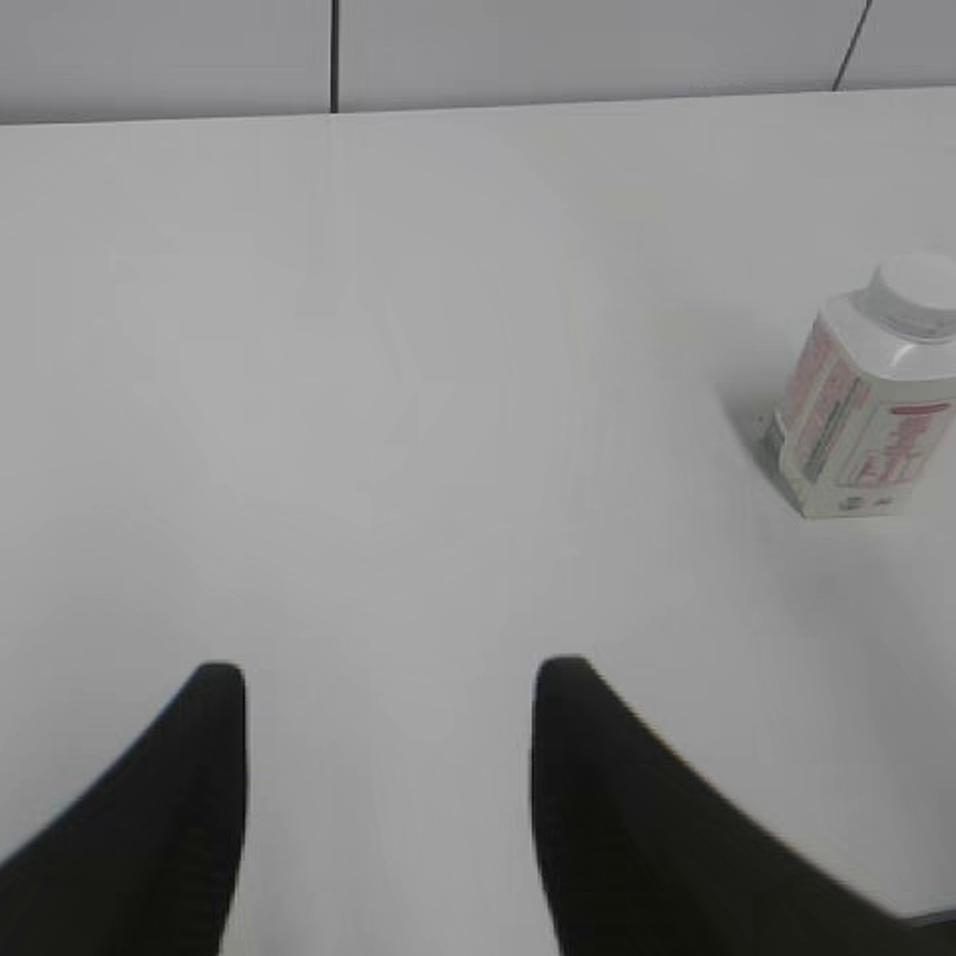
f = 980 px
> Compute the real length of the bottle. [centimeters] Format: JSON
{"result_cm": 11.5}
> will need to grip the bottle, how wide is it
[centimeters] Format: JSON
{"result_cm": 6.1}
> The bottle — depth (centimeters)? Format: JSON
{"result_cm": 36.9}
